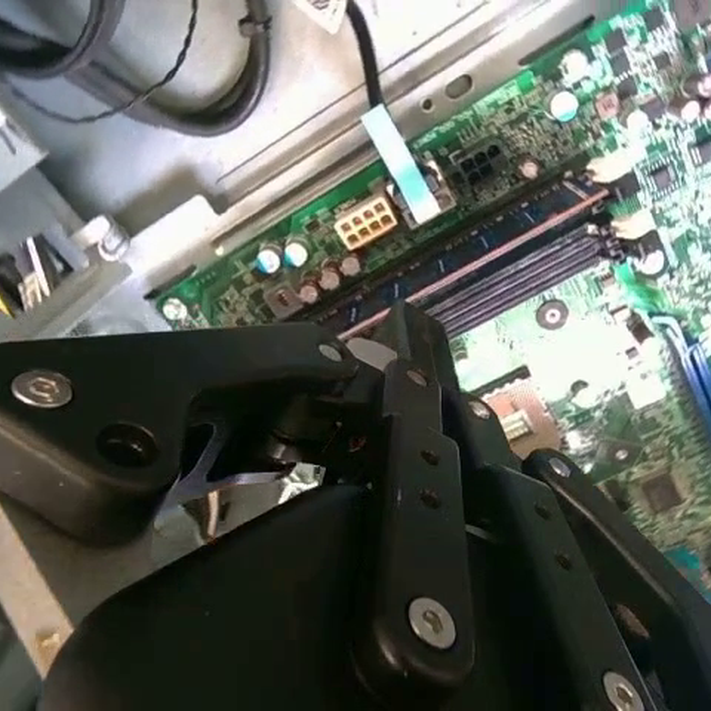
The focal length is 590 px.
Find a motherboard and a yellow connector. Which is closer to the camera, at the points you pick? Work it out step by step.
Motherboard: at (708, 388), depth ≈ 22.2 cm
Yellow connector: at (369, 221), depth ≈ 18.8 cm
Comparison: 18.8 < 22.2
Closer to the camera: yellow connector
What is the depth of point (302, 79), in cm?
19.2
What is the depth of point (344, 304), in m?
0.20
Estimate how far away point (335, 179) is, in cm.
20.2
